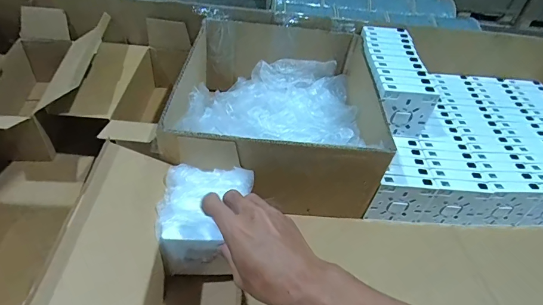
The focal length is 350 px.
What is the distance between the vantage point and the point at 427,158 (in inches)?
21.53

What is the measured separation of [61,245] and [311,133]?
39.0cm

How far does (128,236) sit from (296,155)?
21.9cm

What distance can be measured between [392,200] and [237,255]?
0.29 meters

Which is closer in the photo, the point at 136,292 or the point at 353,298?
the point at 353,298

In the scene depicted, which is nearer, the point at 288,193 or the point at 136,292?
the point at 136,292

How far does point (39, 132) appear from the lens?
1.704 ft

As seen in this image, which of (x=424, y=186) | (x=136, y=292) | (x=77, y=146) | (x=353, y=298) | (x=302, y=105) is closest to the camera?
(x=353, y=298)

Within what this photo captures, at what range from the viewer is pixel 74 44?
604 mm

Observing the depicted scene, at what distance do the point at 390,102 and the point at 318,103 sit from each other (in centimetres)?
16.4

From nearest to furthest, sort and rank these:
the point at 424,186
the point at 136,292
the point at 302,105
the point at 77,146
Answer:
the point at 136,292, the point at 424,186, the point at 77,146, the point at 302,105

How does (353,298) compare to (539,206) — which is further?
(539,206)

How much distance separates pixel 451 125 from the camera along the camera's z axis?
616 mm

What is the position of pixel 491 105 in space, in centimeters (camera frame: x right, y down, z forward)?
(42.6, -9.2, 67.4)

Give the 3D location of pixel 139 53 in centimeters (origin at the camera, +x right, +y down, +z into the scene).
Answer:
(-24.3, -18.3, 64.2)

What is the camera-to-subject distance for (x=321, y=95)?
2.220 ft

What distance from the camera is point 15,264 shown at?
0.45 m

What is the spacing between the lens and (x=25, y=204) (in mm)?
509

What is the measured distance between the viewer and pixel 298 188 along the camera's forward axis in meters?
0.50

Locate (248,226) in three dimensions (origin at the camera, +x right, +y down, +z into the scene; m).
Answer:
(-0.021, 0.069, 0.322)

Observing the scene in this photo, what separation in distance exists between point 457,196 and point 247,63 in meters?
0.45

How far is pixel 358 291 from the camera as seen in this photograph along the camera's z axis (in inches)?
11.78

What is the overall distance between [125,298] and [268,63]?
19.44 inches
